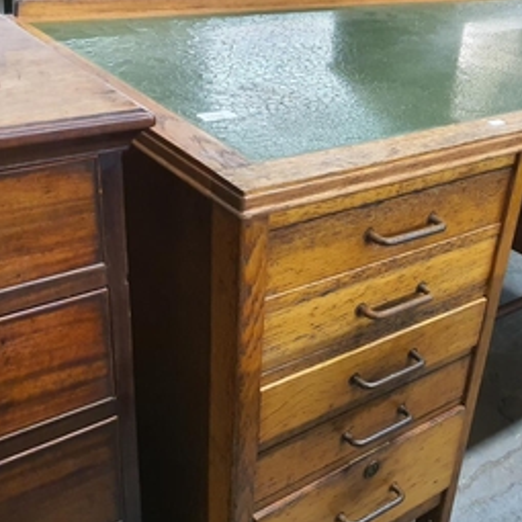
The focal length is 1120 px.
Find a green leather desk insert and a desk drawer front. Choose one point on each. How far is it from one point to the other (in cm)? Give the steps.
Green leather desk insert: at (385, 64), depth ~ 196.7 cm
Desk drawer front: at (383, 230), depth ~ 163.6 cm
Offset in the image plane ~ 32.0 cm
Depth offset = 196.7 - 163.6 = 33.1 cm
Total distance = sqrt(offset in the image plane**2 + depth offset**2) = sqrt(32.0**2 + 33.1**2) = 46.0 cm
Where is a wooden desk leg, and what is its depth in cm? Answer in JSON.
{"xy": [234, 435], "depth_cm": 163.2}
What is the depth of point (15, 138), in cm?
125.8
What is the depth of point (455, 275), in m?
1.812
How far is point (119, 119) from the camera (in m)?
1.320
